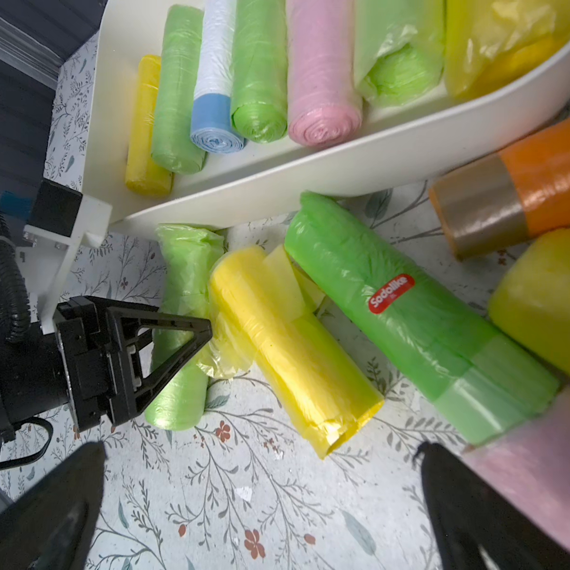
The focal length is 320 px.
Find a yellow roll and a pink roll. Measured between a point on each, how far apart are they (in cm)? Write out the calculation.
Yellow roll: pixel (331, 400), depth: about 16.6 cm
Pink roll: pixel (325, 101), depth: about 19.5 cm
Gap across the image: about 16.0 cm
Depth gap = 19.5 - 16.6 = 2.9 cm
Straight-line distance = sqrt(gap across the image^2 + depth gap^2) = sqrt(16.0^2 + 2.9^2) = 16.3 cm
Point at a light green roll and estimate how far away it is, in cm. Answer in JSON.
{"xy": [179, 155], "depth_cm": 28.7}
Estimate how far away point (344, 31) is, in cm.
19.9
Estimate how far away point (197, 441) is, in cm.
27.7
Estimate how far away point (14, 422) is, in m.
0.184
